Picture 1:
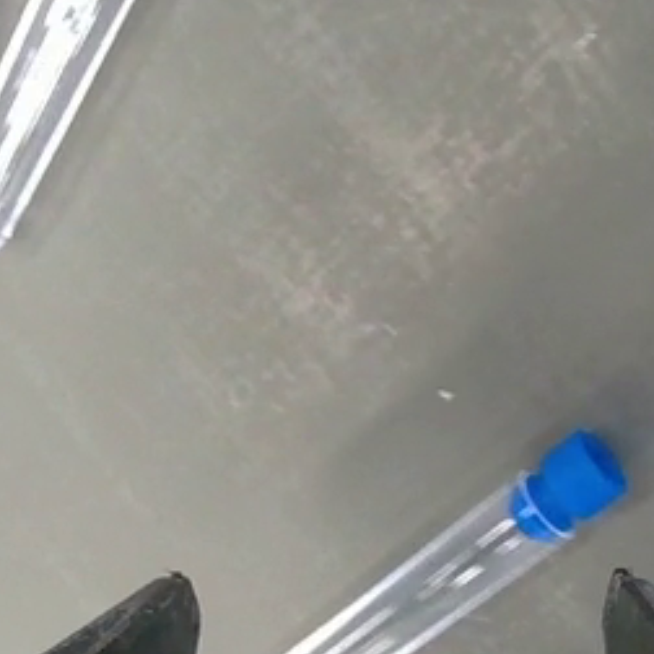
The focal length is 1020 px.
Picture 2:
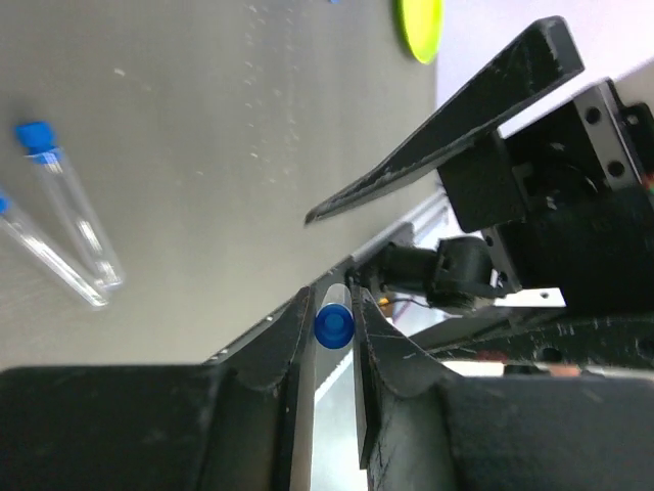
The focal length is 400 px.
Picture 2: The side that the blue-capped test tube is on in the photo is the left.
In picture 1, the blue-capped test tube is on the right.
